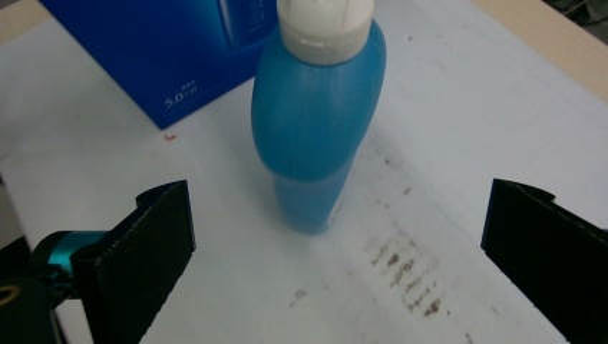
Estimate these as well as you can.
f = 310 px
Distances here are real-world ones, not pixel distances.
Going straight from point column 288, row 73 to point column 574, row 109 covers 326 millimetres.
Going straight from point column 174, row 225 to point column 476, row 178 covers 270 millimetres.
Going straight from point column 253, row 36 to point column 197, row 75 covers 60 millimetres.
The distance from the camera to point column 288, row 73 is 116 millimetres.
